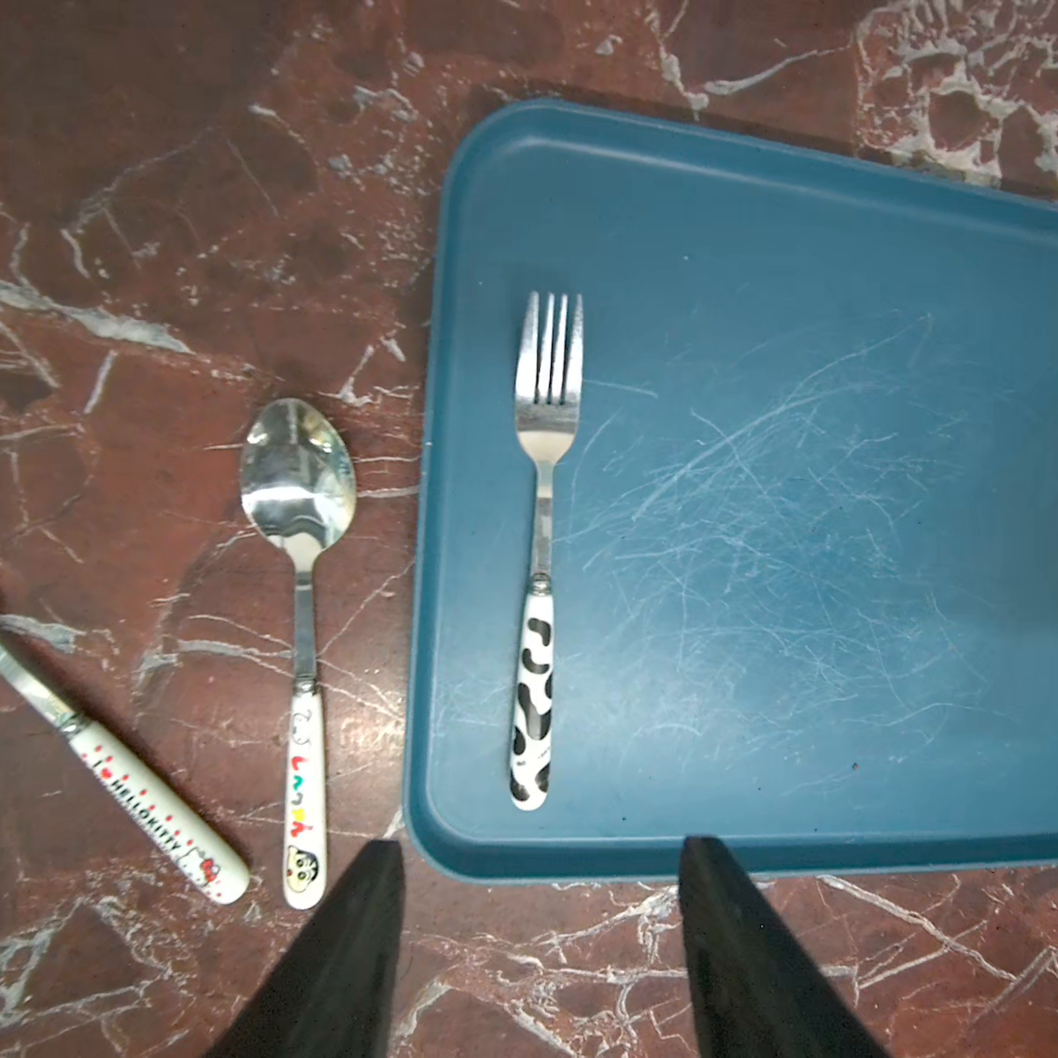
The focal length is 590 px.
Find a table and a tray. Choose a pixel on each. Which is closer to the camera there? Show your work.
Table: at (63, 276), depth ≈ 19.0 cm
Tray: at (886, 229), depth ≈ 23.0 cm
Depths: 19.0 < 23.0
Closer to the camera: table
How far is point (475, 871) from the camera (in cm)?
23.7
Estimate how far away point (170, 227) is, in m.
0.193
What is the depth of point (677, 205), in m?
0.215
